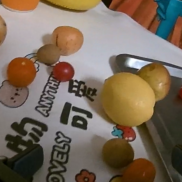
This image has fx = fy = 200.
> Who is nearer to the camera, the small orange tangerine at [138, 174] or the large yellow pear-like fruit at [127, 99]?
Of the two, the small orange tangerine at [138, 174] and the large yellow pear-like fruit at [127, 99], the one nearest the camera is the small orange tangerine.
> Now determine: the yellow-red apple at [154, 81] or the brown-green round fruit at [117, 152], which is farther from the camera?
As for the yellow-red apple at [154, 81] and the brown-green round fruit at [117, 152], the farther away is the yellow-red apple.
> Planning a pinch grasp: is the brown-green round fruit at [117, 152] narrower than the 1 cm finger gap?
no
> Now find how far the small orange tangerine at [138, 174] is from the yellow-red apple at [154, 81].
The small orange tangerine at [138, 174] lies at a distance from the yellow-red apple at [154, 81] of about 13.9 cm.
> Distance from the brown-green round fruit at [117, 152] to the large yellow pear-like fruit at [127, 99]?
The distance separating the large yellow pear-like fruit at [127, 99] and the brown-green round fruit at [117, 152] is roughly 5.6 cm.
